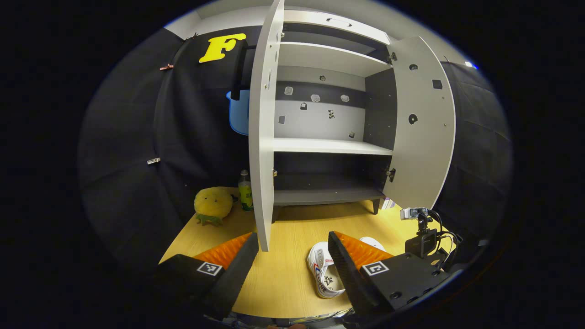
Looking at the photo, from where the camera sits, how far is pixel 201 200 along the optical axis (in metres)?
0.450

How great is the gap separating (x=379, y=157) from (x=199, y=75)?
1.106m

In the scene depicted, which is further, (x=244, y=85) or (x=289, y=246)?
(x=244, y=85)

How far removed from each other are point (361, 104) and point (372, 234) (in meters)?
0.681

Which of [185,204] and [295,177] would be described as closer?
[295,177]

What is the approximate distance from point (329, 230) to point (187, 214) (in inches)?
38.50

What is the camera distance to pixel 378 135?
0.558 meters

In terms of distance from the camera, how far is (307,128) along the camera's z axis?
0.676 m

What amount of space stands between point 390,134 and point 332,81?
403mm

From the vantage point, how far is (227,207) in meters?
0.510

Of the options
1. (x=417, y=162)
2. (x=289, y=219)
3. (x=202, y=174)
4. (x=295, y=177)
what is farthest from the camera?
(x=202, y=174)

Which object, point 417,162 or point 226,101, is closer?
point 417,162

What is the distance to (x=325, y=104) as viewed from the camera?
0.635 m

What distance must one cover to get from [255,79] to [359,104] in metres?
0.652

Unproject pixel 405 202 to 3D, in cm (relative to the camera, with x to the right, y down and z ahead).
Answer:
(38.8, 14.5, 37.3)

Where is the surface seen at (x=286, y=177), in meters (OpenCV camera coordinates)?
(-0.024, 0.064, 0.646)

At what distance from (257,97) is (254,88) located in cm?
1.6

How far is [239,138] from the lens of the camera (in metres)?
0.768

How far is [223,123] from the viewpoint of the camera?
72.4 centimetres

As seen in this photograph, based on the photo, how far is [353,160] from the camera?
707mm

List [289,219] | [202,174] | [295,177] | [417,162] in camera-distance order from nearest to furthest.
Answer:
[417,162] < [289,219] < [295,177] < [202,174]

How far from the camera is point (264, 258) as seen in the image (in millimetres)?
338

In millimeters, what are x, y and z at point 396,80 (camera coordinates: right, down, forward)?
(408, -376, 363)
